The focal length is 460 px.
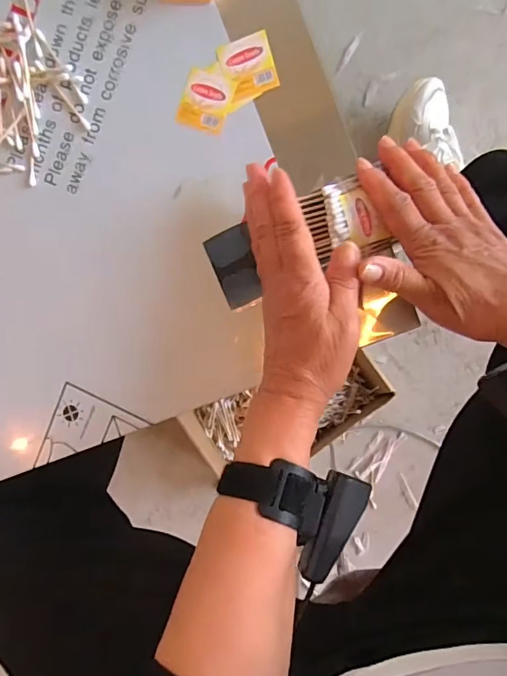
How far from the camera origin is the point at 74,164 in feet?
1.26

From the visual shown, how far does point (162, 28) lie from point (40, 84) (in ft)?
0.36

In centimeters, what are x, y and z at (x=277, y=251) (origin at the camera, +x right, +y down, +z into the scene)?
(1.6, -5.8, 31.3)

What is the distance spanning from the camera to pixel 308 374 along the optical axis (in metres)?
0.30

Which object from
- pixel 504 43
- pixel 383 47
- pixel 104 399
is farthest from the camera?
pixel 383 47

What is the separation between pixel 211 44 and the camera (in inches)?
14.07

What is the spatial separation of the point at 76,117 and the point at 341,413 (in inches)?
22.89

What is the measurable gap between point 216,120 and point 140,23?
0.10 metres

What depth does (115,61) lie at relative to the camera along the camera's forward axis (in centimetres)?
37.1

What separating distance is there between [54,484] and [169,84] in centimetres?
41.3

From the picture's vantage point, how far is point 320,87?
351 millimetres

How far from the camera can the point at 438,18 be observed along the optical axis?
798mm

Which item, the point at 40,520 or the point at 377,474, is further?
the point at 377,474

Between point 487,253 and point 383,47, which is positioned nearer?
point 487,253

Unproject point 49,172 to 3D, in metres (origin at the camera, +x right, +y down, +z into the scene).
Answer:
(-0.169, -0.137, 0.385)

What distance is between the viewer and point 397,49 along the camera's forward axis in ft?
2.75

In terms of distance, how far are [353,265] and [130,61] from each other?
0.25 meters

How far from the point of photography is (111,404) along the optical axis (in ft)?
1.28

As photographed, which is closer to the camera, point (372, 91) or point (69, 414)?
point (69, 414)

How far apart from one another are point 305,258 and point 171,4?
237 millimetres

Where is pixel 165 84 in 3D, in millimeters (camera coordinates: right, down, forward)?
(-69, -199, 365)

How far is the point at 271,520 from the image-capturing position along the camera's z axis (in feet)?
0.90

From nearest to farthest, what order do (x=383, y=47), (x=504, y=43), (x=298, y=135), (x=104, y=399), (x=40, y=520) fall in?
(x=298, y=135) → (x=104, y=399) → (x=40, y=520) → (x=504, y=43) → (x=383, y=47)
